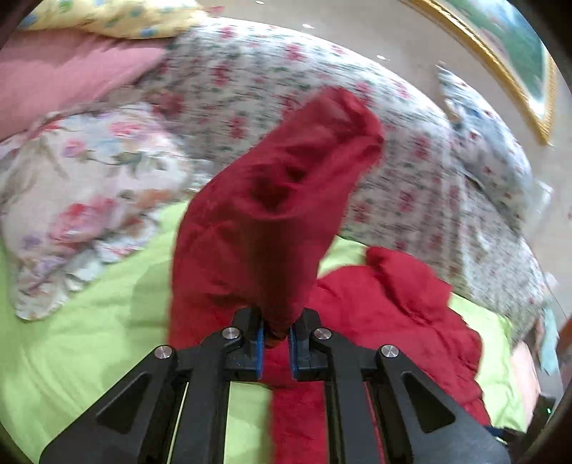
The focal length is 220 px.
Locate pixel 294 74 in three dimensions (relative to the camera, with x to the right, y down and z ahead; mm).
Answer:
(30, -261, 291)

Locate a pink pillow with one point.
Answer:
(61, 75)

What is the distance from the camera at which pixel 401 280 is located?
0.342 m

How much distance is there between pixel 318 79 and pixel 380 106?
11.4 centimetres

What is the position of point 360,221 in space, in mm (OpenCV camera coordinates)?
(169, -26, 421)

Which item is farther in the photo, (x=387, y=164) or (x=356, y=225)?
(x=356, y=225)

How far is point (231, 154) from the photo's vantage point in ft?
1.255

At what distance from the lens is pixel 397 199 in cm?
38.2

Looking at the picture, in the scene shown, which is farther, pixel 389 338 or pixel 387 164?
pixel 387 164

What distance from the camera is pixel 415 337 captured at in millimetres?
302

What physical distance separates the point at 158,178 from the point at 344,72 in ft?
1.139

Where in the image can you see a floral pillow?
[82, 200]

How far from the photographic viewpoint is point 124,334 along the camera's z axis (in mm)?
192

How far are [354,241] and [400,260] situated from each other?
0.354 ft

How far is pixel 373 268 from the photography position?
0.365 metres

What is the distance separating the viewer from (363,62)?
28.0 cm

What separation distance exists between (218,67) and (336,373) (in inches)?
16.78

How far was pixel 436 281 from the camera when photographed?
0.381 m

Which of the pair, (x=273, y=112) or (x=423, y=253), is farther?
(x=423, y=253)
